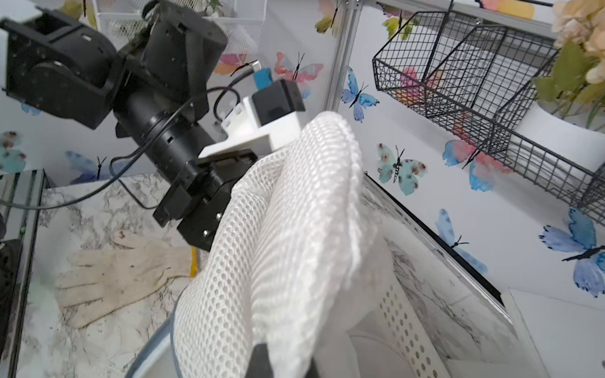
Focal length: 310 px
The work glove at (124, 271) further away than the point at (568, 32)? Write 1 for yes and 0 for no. 1
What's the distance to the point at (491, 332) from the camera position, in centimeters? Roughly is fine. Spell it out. fifty-five centimetres
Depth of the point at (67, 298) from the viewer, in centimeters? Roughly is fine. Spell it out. forty-four centimetres
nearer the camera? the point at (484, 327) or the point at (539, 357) the point at (539, 357)
